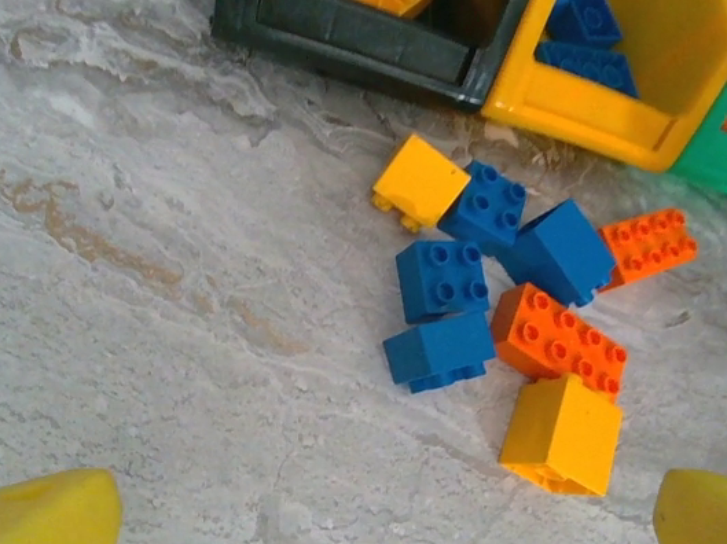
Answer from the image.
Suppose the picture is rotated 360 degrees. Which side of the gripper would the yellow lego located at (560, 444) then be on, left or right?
right
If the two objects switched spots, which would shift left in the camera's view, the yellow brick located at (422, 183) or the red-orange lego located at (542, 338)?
the red-orange lego
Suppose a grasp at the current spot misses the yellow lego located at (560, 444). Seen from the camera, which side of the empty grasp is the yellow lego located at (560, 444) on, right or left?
right
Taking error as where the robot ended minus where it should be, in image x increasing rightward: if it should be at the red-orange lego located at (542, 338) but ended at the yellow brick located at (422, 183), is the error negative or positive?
negative
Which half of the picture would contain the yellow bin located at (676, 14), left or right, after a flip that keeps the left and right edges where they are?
right
